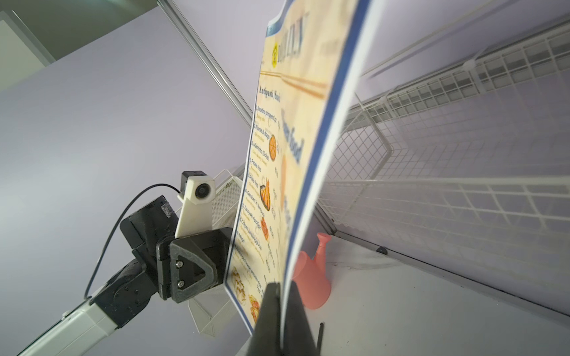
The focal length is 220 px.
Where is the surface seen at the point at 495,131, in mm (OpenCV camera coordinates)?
(231, -48, 250)

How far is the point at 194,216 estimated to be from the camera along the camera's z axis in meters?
0.302

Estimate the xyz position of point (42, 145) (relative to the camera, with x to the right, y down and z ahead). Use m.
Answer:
(-0.630, -0.078, 0.560)

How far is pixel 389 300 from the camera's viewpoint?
0.533 meters

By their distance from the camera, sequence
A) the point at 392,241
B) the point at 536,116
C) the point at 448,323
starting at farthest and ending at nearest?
the point at 392,241 → the point at 448,323 → the point at 536,116

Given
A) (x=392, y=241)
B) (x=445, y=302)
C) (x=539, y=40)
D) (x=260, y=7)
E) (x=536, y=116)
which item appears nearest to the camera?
(x=539, y=40)

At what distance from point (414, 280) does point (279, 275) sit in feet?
1.838

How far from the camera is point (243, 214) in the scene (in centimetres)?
18.1

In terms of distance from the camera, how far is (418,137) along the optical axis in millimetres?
318

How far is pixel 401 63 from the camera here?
283 mm

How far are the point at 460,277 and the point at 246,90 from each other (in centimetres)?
67.8

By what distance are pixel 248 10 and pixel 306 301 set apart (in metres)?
0.681

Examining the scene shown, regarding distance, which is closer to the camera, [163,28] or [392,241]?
[392,241]

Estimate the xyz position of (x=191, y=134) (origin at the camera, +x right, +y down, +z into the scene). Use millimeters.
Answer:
(-298, -129, 697)

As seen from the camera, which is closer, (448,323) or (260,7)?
(260,7)

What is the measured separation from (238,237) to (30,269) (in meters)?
0.724

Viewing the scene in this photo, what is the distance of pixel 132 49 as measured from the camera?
0.633 meters

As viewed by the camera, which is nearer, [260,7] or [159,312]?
[260,7]

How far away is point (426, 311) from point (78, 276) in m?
0.844

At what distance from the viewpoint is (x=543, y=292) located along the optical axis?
369mm

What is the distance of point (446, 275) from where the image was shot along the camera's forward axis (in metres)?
0.502

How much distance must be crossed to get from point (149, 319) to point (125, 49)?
0.740 meters

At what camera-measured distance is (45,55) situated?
2.223ft
